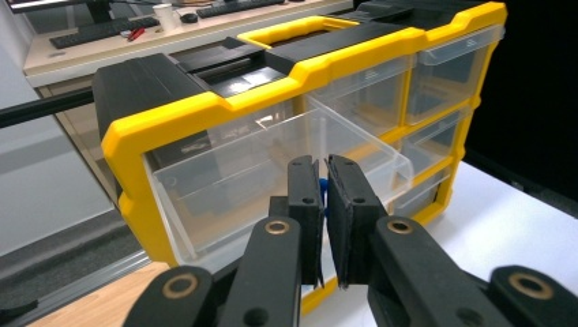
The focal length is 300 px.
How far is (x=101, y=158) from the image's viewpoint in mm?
1318

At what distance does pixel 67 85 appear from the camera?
3.523ft

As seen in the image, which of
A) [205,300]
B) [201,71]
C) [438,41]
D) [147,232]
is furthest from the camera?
[438,41]

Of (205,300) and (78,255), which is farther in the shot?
(78,255)

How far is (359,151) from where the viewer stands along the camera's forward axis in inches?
7.06

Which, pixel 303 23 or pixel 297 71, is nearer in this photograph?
pixel 297 71

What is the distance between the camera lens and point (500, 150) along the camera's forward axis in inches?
46.38

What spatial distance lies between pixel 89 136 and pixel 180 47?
53.6 cm

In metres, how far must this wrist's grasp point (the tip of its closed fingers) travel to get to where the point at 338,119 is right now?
0.09

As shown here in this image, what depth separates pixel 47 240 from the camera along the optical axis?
1.30m

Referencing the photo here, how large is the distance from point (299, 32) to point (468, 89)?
0.21 m

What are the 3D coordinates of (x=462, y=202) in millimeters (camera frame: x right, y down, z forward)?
(293, 65, 497)

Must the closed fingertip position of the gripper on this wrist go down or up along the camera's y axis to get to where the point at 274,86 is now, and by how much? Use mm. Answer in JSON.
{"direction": "up", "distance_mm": 61}

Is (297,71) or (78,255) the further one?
(78,255)

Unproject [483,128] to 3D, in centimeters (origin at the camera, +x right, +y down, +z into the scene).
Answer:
(78.5, -14.2, 119.0)

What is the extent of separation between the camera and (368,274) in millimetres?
81

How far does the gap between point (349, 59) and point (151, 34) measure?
125.4cm

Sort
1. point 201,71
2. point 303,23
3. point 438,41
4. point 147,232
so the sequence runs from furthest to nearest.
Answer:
1. point 303,23
2. point 438,41
3. point 201,71
4. point 147,232

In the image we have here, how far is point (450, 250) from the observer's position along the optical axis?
431 millimetres

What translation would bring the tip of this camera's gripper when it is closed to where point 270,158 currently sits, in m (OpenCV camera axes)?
(-0.022, -0.011, 0.084)

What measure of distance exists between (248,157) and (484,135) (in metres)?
1.31

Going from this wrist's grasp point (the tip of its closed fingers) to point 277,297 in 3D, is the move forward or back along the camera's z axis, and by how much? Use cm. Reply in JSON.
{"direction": "back", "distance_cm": 6.2}

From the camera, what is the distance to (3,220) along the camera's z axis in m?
1.18

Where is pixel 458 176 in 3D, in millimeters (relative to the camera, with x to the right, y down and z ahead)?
(314, 23, 546)

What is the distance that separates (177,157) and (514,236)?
48.9 centimetres

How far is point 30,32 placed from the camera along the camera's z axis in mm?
1410
